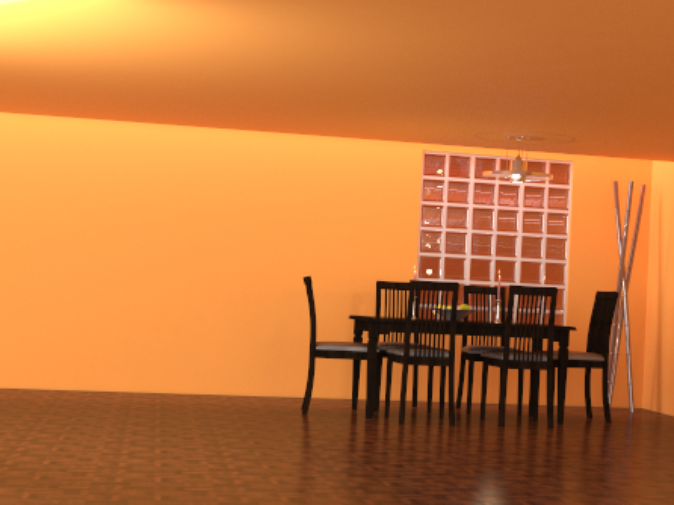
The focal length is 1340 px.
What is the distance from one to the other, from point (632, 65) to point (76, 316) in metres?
4.60

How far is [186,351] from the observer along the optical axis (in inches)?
353

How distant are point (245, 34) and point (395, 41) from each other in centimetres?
59

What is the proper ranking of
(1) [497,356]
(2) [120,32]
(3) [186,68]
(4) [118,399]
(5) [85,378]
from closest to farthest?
(2) [120,32] → (3) [186,68] → (1) [497,356] → (4) [118,399] → (5) [85,378]

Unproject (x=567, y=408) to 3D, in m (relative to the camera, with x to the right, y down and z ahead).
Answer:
(1.56, 1.06, 9.00)

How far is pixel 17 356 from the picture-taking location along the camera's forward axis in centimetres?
881

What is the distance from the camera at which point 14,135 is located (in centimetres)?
884

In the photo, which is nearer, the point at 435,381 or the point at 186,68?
the point at 186,68

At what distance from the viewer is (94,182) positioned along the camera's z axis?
8898mm

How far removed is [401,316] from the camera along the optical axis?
339 inches

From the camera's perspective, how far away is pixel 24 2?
198 inches

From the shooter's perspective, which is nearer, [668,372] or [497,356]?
[497,356]

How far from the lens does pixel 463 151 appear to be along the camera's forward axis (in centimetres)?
922

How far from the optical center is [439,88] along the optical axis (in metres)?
6.43

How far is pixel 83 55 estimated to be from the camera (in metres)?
6.12

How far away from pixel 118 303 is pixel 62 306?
1.15 feet

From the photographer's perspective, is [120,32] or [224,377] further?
[224,377]

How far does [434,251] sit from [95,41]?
393 centimetres

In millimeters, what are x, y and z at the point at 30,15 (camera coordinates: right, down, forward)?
(-1172, -912, 5283)

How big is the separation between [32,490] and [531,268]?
531cm

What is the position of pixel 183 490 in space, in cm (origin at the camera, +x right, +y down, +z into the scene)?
(-52, 82, 470)

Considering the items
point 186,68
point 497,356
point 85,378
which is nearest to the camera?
point 186,68

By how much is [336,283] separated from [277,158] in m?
0.93
